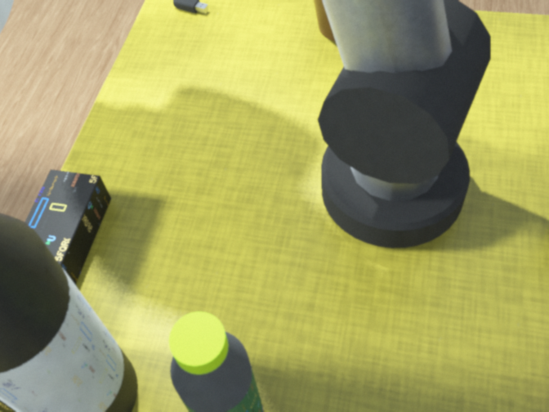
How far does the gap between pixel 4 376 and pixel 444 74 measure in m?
0.311

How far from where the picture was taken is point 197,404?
35.0 cm

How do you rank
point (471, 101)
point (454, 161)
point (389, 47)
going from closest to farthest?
point (389, 47)
point (471, 101)
point (454, 161)

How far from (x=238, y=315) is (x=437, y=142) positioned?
7.96 inches

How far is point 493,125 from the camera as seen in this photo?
0.577 meters

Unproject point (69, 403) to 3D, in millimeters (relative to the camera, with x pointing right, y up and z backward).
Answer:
(-125, -120, -375)

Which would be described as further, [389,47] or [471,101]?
[471,101]

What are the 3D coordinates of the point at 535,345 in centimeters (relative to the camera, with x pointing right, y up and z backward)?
(18.7, -10.0, -46.1)

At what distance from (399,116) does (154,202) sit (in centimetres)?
25.1

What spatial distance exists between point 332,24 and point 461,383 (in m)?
0.262

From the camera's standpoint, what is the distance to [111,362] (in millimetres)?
402

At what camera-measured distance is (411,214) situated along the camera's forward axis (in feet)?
1.603

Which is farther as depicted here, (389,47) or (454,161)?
(454,161)

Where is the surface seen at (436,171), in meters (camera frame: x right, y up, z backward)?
(0.107, 0.023, -0.421)

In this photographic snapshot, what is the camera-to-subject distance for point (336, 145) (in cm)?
44.6

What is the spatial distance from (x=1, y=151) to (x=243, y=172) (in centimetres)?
133.9

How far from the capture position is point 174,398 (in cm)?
45.5

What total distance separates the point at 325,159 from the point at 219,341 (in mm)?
238

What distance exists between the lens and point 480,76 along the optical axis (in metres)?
0.437

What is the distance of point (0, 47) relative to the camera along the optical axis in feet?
6.347

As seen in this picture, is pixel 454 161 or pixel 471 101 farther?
pixel 454 161

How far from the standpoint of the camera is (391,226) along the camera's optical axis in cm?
48.6

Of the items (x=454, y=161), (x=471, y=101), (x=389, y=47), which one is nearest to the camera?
(x=389, y=47)
